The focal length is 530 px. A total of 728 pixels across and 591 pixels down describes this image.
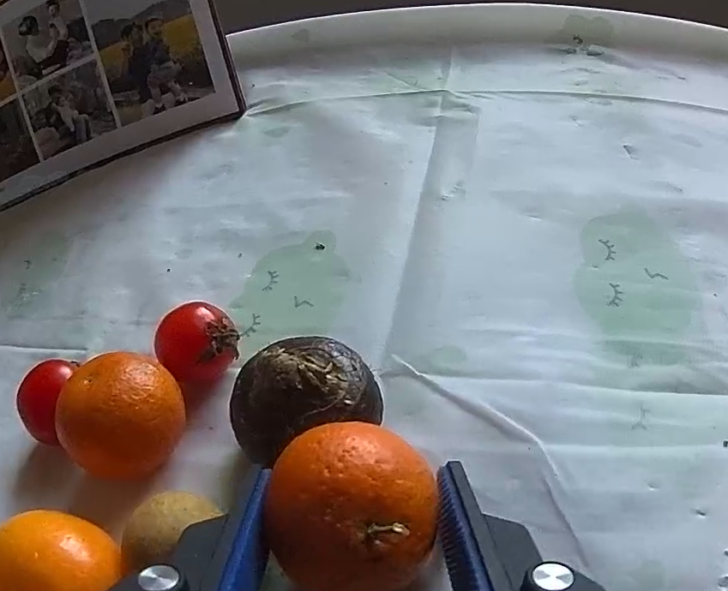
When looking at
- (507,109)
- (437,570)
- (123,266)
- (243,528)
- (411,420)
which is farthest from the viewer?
(507,109)

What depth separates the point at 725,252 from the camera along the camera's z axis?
163 millimetres

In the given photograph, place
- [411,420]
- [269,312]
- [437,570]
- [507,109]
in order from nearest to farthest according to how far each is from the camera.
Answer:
[437,570] → [411,420] → [269,312] → [507,109]

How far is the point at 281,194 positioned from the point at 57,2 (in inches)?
8.81

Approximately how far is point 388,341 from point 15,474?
14.2cm

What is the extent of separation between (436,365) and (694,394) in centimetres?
7.8

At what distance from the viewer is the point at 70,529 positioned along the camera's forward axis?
0.105 m

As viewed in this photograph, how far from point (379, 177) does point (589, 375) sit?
0.129m

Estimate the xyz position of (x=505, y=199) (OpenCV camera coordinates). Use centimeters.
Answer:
(5.6, -3.9, 20.3)

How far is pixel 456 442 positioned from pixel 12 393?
17.7cm

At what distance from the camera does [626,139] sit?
222 mm

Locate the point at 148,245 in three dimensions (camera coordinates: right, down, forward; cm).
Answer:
(-9.9, -2.5, 23.0)

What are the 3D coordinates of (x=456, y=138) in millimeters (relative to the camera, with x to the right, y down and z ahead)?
(44, -75, 241)

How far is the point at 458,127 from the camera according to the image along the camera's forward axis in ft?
0.815

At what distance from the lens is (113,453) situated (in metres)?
0.130

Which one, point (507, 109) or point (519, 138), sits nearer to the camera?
point (519, 138)

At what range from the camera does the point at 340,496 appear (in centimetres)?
9.5

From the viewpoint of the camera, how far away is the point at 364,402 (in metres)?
0.131

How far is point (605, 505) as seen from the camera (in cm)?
11.2

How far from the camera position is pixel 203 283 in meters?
0.202

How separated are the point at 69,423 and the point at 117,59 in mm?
258

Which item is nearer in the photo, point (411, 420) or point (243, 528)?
point (243, 528)

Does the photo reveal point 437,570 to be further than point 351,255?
No
